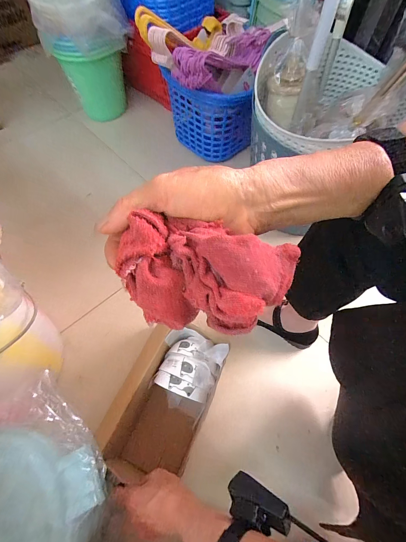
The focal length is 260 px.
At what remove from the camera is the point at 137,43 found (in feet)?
3.029

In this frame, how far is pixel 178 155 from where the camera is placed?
130.3 cm

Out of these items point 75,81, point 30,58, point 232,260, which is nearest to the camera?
point 232,260

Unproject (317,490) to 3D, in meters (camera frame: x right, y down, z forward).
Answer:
(0.226, 0.434, 0.520)

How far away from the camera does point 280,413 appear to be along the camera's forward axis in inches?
23.27

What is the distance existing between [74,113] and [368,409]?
51.09 inches

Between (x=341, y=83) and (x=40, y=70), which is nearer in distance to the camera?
(x=341, y=83)

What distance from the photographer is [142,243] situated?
16.3 centimetres

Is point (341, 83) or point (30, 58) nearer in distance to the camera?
point (341, 83)

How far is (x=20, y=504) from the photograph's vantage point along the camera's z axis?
0.296 m

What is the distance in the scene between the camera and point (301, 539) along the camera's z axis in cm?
47.4

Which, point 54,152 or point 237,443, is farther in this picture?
point 54,152

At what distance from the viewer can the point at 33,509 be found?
29.5cm

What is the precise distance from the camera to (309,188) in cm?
19.5

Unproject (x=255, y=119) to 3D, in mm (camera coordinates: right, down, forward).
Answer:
(121, -348, 604)

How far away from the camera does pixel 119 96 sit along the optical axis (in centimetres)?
100.3

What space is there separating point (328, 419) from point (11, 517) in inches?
22.27

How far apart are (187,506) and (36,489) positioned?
182mm

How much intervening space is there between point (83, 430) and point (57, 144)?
107.6cm

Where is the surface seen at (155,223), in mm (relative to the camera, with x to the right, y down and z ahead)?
(-31, -31, 172)

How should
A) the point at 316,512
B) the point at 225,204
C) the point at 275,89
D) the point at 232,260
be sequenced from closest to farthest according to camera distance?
the point at 232,260
the point at 225,204
the point at 316,512
the point at 275,89

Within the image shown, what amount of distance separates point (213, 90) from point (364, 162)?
66.2 centimetres

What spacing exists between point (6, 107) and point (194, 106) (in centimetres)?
76.4
